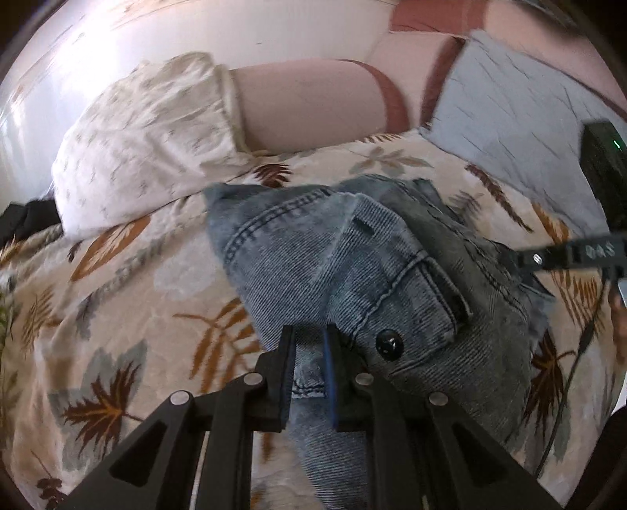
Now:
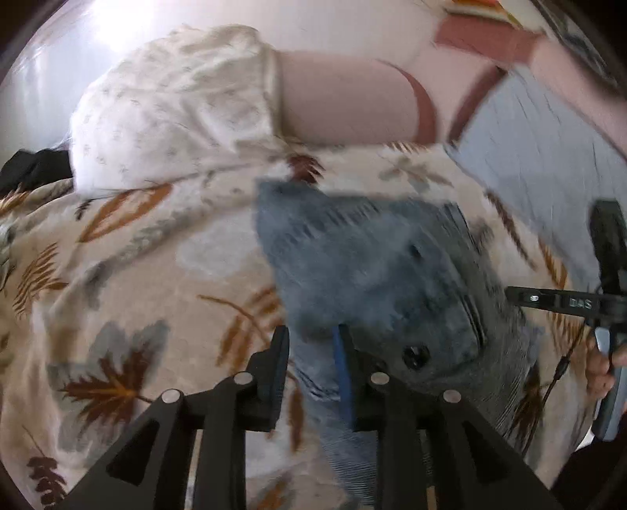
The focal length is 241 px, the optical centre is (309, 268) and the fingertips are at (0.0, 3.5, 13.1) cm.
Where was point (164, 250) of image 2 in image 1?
[143, 277]
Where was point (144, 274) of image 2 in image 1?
[126, 301]
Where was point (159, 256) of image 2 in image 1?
[138, 283]
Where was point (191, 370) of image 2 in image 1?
[168, 384]
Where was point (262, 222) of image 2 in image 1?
[212, 234]
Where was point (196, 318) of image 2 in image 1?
[172, 336]
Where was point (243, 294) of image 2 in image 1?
[214, 307]
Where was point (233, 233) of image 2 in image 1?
[204, 251]
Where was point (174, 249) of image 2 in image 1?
[152, 275]
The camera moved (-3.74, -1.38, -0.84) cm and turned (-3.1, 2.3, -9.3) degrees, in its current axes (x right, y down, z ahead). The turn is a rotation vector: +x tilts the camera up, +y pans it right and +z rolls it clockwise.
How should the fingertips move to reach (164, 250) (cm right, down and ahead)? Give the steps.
Same point in image 1: (143, 277)
Lens distortion: too large to triangulate
Estimated depth ≈ 22.1 cm
Right of the camera ≈ -15.3 cm
Down from the camera ≈ -1.9 cm
From the fingertips = (right, down, depth) - fingertips = (-15.3, -1.9, 22.1) - (0.0, 3.5, 13.1) = (-15.3, -5.4, 9.0) cm
Is that point where the fingertips would close? no
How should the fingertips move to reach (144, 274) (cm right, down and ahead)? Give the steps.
Same point in image 1: (126, 301)
Lens distortion: too large to triangulate
Estimated depth ≈ 19.9 cm
Right of the camera ≈ -16.5 cm
Down from the camera ≈ 0.6 cm
From the fingertips = (right, down, depth) - fingertips = (-16.5, 0.6, 19.9) - (0.0, 3.5, 13.1) = (-16.5, -2.9, 6.8) cm
Is that point where the fingertips would close? no
